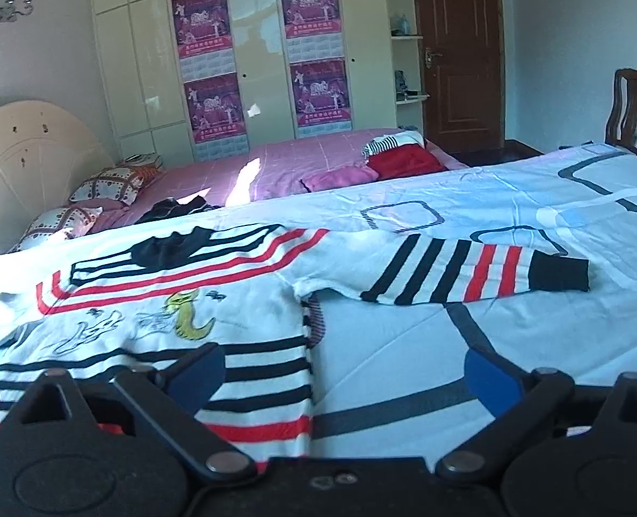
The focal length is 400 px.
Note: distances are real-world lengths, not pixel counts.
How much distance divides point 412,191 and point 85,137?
2.198 m

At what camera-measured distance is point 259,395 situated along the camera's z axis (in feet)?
1.098

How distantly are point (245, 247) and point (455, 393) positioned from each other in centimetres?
37.7

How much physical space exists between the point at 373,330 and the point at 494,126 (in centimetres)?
353.9

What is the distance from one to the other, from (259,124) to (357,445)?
268.1cm

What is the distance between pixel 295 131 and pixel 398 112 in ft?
2.742

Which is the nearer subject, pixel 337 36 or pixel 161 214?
pixel 161 214

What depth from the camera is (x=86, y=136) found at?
6.847 ft

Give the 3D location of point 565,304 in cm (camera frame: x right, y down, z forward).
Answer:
(26.3, 5.0, 36.9)

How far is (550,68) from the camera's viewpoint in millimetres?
2502

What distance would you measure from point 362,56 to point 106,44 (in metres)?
1.830

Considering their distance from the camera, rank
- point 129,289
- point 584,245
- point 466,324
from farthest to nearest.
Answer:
point 129,289
point 584,245
point 466,324

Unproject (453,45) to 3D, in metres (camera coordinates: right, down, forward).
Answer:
(1.107, -1.802, 2.908)

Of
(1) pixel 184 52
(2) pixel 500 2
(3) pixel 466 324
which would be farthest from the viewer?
(2) pixel 500 2

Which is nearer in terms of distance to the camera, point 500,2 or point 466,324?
point 466,324

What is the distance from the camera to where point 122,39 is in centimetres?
224.5

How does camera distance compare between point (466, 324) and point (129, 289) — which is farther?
point (129, 289)

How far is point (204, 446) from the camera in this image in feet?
0.208

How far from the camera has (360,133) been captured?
7.149 feet

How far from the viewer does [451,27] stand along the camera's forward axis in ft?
9.261

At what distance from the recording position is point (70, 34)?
1.864m

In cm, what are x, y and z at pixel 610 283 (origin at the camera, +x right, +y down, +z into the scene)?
(34.2, 3.0, 38.0)

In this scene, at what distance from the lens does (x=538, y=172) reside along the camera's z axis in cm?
70.0
